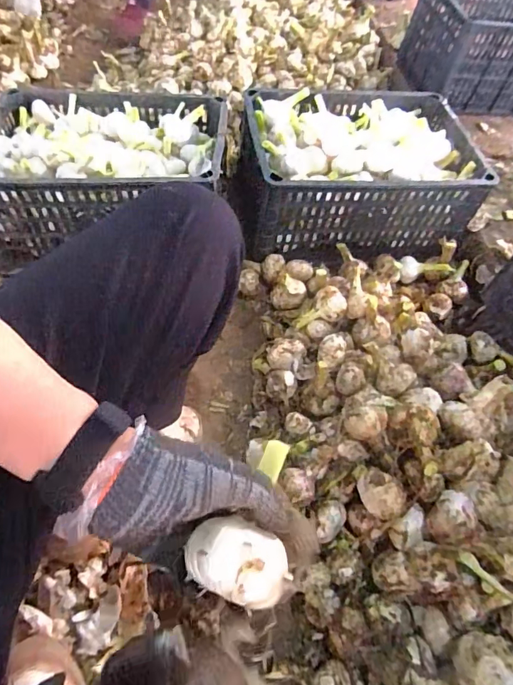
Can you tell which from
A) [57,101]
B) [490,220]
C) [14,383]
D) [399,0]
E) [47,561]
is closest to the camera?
[14,383]

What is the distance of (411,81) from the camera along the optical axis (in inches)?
43.81

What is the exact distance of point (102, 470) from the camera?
0.872 feet

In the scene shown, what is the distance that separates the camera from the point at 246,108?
816mm

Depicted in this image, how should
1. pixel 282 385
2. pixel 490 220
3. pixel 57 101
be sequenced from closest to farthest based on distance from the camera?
pixel 282 385, pixel 57 101, pixel 490 220

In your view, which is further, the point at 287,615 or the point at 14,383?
the point at 287,615

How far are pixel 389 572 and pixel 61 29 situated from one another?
1771 mm

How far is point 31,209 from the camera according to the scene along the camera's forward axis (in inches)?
28.21

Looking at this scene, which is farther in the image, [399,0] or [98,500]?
[399,0]

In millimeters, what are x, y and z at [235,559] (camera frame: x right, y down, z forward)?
(-12, 117, 266)

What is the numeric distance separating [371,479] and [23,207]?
2.210ft

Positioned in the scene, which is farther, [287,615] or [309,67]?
[309,67]

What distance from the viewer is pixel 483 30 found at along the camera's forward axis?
3.185 ft

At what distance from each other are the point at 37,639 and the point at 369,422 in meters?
0.444

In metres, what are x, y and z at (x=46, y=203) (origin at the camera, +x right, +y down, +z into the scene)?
(-0.347, -0.233, 0.709)

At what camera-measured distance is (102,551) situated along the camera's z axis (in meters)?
0.595

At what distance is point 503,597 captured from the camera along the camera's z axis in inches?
22.21

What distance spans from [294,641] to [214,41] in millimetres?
1319

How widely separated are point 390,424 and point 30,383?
1.603ft

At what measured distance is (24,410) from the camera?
0.264m

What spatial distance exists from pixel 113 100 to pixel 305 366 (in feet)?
2.077

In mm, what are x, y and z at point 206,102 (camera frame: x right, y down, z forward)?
(-98, -470, 811)

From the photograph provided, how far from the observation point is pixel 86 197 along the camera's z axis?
69.4 centimetres
